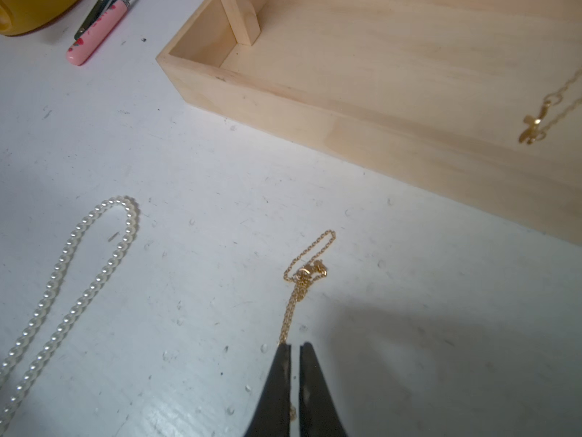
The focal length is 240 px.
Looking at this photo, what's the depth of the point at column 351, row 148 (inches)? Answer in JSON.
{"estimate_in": 5.5}
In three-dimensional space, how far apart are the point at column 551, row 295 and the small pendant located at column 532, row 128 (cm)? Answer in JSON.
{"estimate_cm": 8.6}
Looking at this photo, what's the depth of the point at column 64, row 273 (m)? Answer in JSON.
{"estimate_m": 0.163}
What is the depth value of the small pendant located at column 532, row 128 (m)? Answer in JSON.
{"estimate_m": 0.136}
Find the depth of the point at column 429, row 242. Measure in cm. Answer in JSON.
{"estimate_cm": 12.7}
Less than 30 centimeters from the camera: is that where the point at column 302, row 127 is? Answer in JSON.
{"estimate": true}
